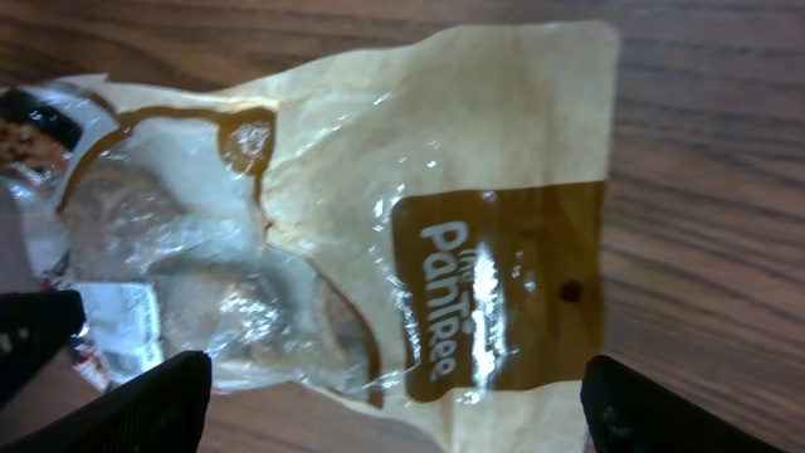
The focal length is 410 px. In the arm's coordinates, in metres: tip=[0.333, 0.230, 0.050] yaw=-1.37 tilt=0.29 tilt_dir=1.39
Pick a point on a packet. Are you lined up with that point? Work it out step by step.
Packet: at (325, 222)
Spot straight below the gripper: (436, 286)
Offset right in the image ≈ -0.039 m
Offset up in the image ≈ 0.019 m
Image right, in the arm's axes = (cos(yaw), sin(yaw)) = (cos(-1.37), sin(-1.37)) = (0.199, -0.980)
Image up, in the arm's axes = (-sin(yaw), cos(yaw)) = (0.980, 0.199)
Move = offset right × image right + offset up × image up = -0.039 × (0.199, -0.980) + 0.019 × (0.980, 0.199) = (0.011, 0.042) m
New position = tip + move = (0.333, 0.230) + (0.011, 0.042) = (0.344, 0.272) m
Distance to move = √(0.011² + 0.042²) = 0.043 m
Lined up (within 0.02 m)? 0.043 ≥ 0.02, so no
